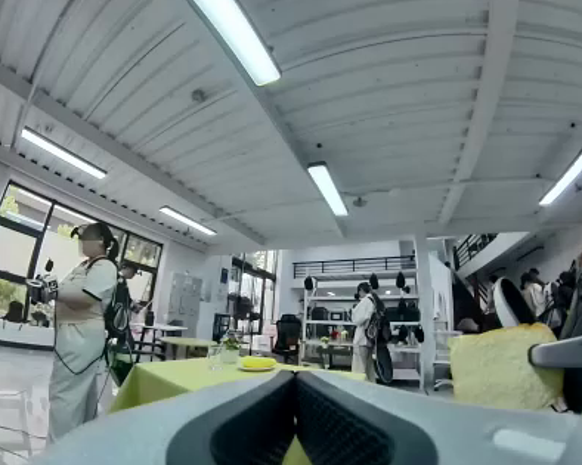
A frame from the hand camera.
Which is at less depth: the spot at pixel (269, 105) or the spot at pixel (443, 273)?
spot at pixel (269, 105)
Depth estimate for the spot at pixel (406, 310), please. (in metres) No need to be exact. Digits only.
3.2
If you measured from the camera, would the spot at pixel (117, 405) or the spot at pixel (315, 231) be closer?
spot at pixel (117, 405)
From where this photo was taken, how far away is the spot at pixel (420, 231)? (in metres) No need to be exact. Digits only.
4.0
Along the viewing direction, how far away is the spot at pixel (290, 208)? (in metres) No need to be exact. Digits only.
4.0
